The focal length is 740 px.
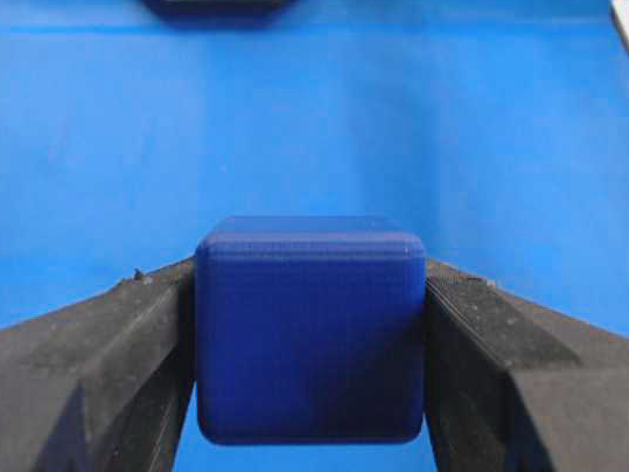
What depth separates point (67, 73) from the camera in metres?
0.531

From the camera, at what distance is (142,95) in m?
0.523

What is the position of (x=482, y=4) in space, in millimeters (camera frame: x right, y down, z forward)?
(134, -185, 597)

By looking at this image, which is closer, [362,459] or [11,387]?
[11,387]

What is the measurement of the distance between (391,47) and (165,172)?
0.674ft

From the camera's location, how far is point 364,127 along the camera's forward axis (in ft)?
1.701

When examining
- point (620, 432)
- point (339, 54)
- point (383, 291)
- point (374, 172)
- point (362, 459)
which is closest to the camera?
point (620, 432)

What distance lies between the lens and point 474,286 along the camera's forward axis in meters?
0.133

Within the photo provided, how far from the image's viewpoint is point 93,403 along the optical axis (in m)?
0.099

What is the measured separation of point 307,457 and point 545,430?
30.6cm

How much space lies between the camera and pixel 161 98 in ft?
1.712

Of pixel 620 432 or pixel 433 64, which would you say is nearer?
pixel 620 432

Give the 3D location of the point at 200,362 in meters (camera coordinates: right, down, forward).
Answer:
(-0.022, 0.024, 0.139)

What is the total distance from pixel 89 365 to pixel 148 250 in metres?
0.358

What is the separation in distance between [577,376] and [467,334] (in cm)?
2.4

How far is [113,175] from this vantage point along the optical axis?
1.571ft

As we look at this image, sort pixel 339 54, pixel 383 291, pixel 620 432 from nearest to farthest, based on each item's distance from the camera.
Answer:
pixel 620 432
pixel 383 291
pixel 339 54

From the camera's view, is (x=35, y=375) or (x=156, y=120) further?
(x=156, y=120)

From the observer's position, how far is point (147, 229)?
1.498 ft

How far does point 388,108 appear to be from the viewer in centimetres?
53.1

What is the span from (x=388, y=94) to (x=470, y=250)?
142mm

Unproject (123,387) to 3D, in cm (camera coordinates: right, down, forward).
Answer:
(-2.9, 2.3, 11.0)

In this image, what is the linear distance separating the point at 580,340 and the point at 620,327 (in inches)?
14.36
